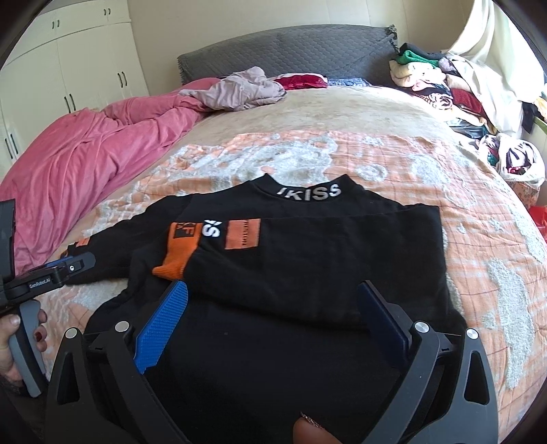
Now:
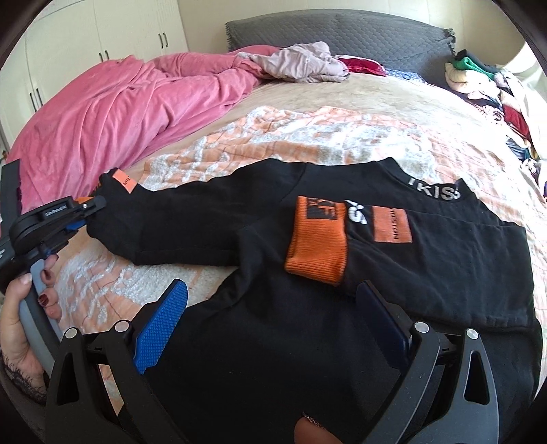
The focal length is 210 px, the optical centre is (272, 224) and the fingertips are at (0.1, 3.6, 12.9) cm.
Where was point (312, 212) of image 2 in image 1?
[178, 233]
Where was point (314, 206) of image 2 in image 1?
[180, 228]
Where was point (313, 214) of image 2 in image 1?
[178, 235]
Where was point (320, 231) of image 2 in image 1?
[179, 246]
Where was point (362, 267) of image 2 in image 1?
[197, 269]
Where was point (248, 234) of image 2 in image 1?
[138, 254]
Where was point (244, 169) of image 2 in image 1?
[150, 207]
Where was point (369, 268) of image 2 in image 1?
[202, 270]
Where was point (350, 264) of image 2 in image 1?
[188, 267]
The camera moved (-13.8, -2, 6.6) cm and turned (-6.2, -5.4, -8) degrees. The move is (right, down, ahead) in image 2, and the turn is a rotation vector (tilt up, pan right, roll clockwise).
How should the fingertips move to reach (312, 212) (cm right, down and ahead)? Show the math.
Match in image 1: (178, 233)
Lens distortion: too large to triangulate
Depth by eye ≈ 20.0 cm
Right of the camera = (x − centre x) × depth ÷ focal length = (312 − 272) × 20.0 ÷ 210 = 3.8 cm
Down from the camera = (y − centre y) × depth ÷ focal length = (212 − 224) × 20.0 ÷ 210 = -1.1 cm
From the fingertips = (right, down, depth) − fingertips = (3.8, -1.1, 20.0) − (0.1, 3.6, 12.9) = (3.7, -4.7, 7.1) cm
Between the fingers? no
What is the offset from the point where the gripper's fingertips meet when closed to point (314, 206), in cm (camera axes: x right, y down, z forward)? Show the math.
Match in image 1: (180, 228)
Lens distortion: too large to triangulate
Depth by eye ≈ 20.5 cm
Right of the camera = (x − centre x) × depth ÷ focal length = (314 − 272) × 20.5 ÷ 210 = 4.1 cm
Down from the camera = (y − centre y) × depth ÷ focal length = (206 − 224) × 20.5 ÷ 210 = -1.8 cm
From the fingertips = (right, down, depth) − fingertips = (4.1, -1.8, 20.5) − (0.1, 3.6, 12.9) = (4.0, -5.4, 7.6) cm
Between the fingers? no
